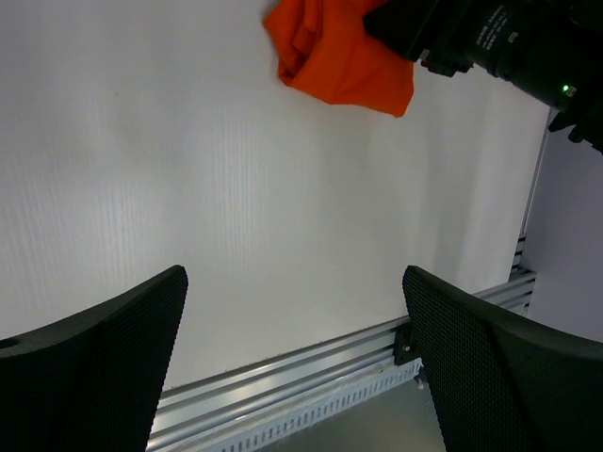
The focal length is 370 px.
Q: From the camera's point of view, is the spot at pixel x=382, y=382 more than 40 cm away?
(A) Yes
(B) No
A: A
